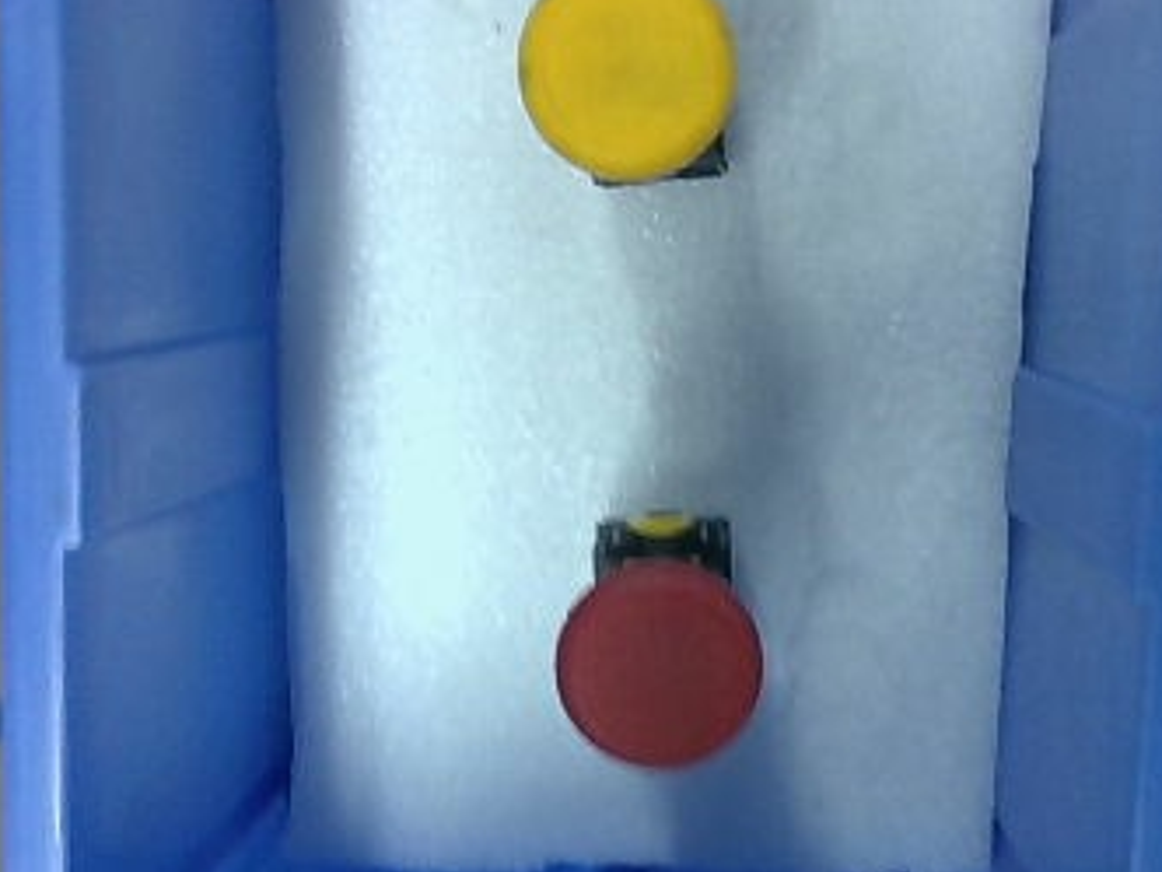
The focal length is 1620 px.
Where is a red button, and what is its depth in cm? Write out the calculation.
Pixel: (656, 649)
Edges: (659, 562), (659, 768)
Size in the image = 768 - 562 = 206 px
Physical size ~ 3.8 cm
Depth = focal length * physical size / size in the image = 1620 * 3.8 / 206 = 29.9 cm
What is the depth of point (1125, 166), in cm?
29.3
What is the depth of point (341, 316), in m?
0.366
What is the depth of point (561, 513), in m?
0.371
